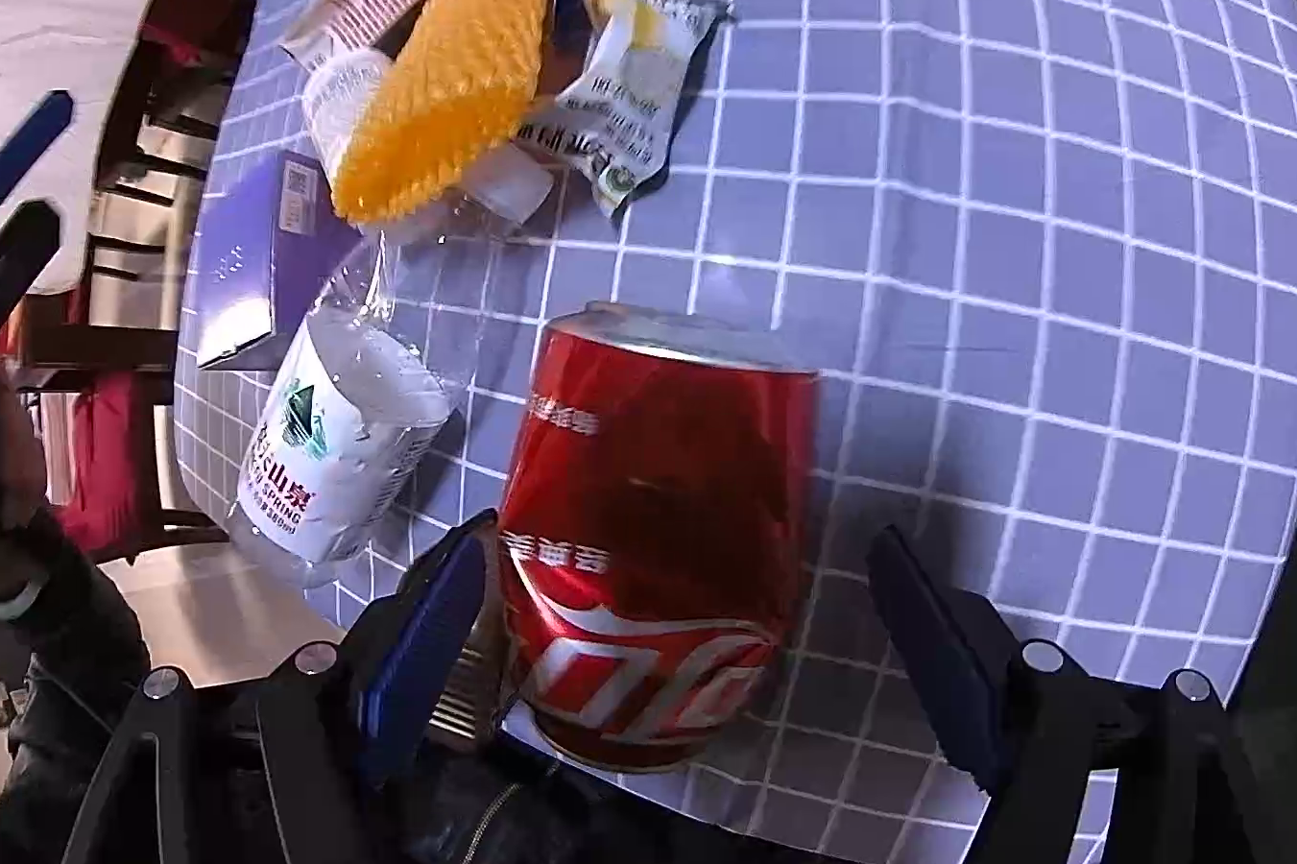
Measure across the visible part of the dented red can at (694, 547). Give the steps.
True size ≈ 7.4 cm
Edges: (498, 522), (804, 562)
Apparent size = √((804 - 498)² + (562 - 522)²) = 309 px
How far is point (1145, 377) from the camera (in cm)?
12.8
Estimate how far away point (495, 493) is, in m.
0.204
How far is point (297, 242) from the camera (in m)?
0.198
